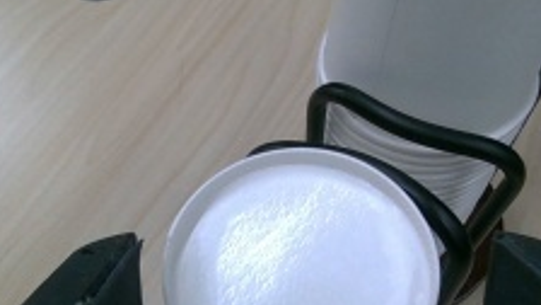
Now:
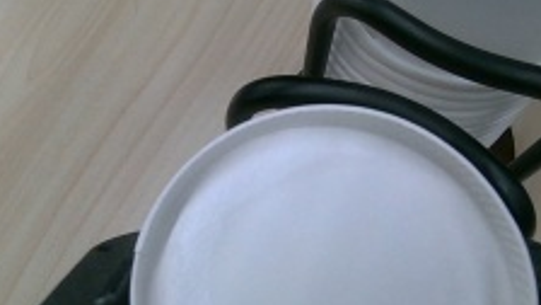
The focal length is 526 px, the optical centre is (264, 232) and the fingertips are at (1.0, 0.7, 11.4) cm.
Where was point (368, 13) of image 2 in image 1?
[346, 99]
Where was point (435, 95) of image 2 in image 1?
[406, 161]
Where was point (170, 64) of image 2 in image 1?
[204, 150]
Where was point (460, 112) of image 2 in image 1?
[429, 175]
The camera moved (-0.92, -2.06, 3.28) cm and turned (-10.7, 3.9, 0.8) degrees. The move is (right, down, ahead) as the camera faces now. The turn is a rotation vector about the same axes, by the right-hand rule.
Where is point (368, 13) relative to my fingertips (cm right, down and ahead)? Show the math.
In image 1: (346, 99)
Lens distortion: small
Corrected for the turn = (346, 99) rotated by (10.7, -3.9, -0.8) degrees = (311, -11)
Disparity in x = 311 − 368 = -57 px
Pixels from centre = 311 − 264 = 47 px
Depth = (focal length × move right − pixels from centre × move ahead) / disparity = (526 × (-0.92) − 47 × 3.28) / (-57) = (-483.92 − 154.16) / (-57) = -638.08 / (-57) = 11.2 cm
Right of the camera = (x − centre x) × depth / focal length = (368 − 264) × 11.2 / 526 = 2.2 cm
Down from the camera = (y − centre y) × depth / focal length = (13 − 232) × 11.2 / 526 = -4.7 cm
Offset = (right, down, depth) − fingertips = (2.2, -4.7, 11.2) − (1.0, 0.7, 11.4) = (1.2, -5.4, -0.2) cm
Is that point where the fingertips would close? no
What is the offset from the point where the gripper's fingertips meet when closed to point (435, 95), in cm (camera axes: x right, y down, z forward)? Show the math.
In image 1: (406, 161)
Lens distortion: small
Corrected for the turn = (406, 161) rotated by (10.7, -3.9, -0.8) degrees = (372, 57)
Disparity in x = 372 − 435 = -63 px
Pixels from centre = 372 − 264 = 108 px
Depth = (focal length × move right − pixels from centre × move ahead) / disparity = (526 × (-0.92) − 108 × 3.28) / (-63) = (-483.92 − 354.24) / (-63) = -838.16 / (-63) = 13.3 cm
Right of the camera = (x − centre x) × depth / focal length = (435 − 264) × 13.3 / 526 = 4.3 cm
Down from the camera = (y − centre y) × depth / focal length = (95 − 232) × 13.3 / 526 = -3.5 cm
Offset = (right, down, depth) − fingertips = (4.3, -3.5, 13.3) − (1.0, 0.7, 11.4) = (3.3, -4.2, 1.9) cm
Is that point where the fingertips would close? no
